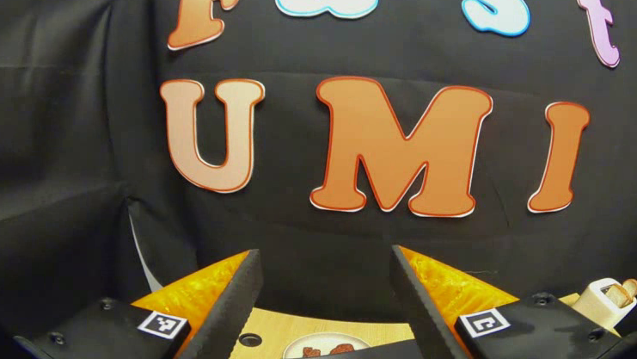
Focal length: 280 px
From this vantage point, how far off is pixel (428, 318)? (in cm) Estimated at 8.7 cm.
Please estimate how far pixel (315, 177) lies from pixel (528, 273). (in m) Around 0.685 m.
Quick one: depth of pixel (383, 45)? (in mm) Depth: 494 mm.
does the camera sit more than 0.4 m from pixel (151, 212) yep
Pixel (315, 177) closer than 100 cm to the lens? yep
